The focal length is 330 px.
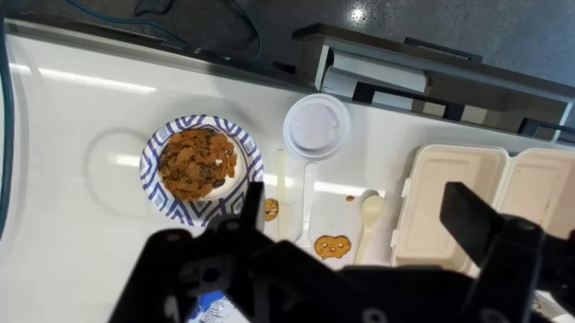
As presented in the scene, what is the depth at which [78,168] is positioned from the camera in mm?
424

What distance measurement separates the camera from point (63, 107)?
0.398 metres

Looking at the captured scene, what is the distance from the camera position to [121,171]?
0.434m

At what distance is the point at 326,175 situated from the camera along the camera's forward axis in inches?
19.06

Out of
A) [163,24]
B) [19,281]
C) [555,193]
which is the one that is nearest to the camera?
[19,281]

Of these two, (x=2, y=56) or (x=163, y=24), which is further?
(x=163, y=24)

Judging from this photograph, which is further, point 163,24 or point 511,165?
point 163,24

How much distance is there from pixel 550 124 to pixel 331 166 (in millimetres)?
386

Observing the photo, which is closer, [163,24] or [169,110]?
[169,110]

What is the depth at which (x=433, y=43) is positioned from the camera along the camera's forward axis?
51.27 inches

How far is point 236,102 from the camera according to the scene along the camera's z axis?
42.8 centimetres

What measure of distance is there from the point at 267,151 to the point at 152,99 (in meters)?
0.161

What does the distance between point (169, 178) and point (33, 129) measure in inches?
6.60

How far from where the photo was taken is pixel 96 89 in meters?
0.397

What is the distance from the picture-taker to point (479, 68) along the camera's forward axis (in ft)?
1.815

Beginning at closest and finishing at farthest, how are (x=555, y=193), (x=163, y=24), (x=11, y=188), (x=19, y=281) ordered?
(x=11, y=188) → (x=19, y=281) → (x=555, y=193) → (x=163, y=24)

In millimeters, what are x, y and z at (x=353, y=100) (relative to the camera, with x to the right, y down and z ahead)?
(91, -90, 474)

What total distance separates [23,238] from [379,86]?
54.2 cm

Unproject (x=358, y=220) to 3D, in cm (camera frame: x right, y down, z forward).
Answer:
(10.8, 9.1, 51.8)

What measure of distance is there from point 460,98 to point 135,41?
0.500m

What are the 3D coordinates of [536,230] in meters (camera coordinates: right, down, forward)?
(0.084, 0.023, 0.112)

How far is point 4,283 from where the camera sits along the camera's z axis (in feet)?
1.500

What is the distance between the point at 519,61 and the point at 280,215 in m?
1.421
